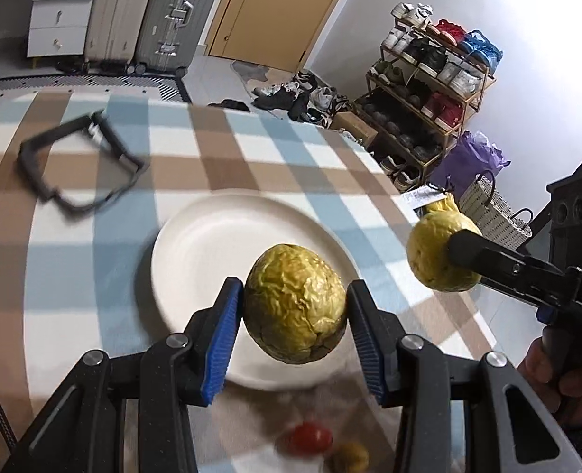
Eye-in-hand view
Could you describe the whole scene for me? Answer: A gripper with blue fingertips holds a round golden-brown fruit over a white plate on a striped tablecloth, while a black gripper at the right holds another yellowish one. A red round item and a yellowish one sit near the bottom edge. Behind the table there is a rack of shoes, with more shoes on the floor.
how far the red tomato at pixel 309,438 from point 350,206
Give it in centimeters. Round it. Say it as you would aloud. Answer: thirty-three centimetres
Give the depth of the red tomato at pixel 309,438 relative to the camera. Give it in centimeters. Round it. Say it as you would aloud. Answer: seventeen centimetres
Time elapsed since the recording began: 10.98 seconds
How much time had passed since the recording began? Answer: 10.98 seconds
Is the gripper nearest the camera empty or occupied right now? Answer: Occupied
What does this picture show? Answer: It shows two grippers each holding a round yellowish fruit at a table with a striped cloth and a white plate.
Say the depth of the white plate at pixel 189,254. Give it in centimeters. Round it. Say it as you would aloud. Answer: twenty-five centimetres
Let me check the distance from the white plate at pixel 189,254 to the wrinkled golden-brown fruit at pixel 296,304. Give it in centimeters. Round it. Say it as you would aloud. Answer: eighteen centimetres
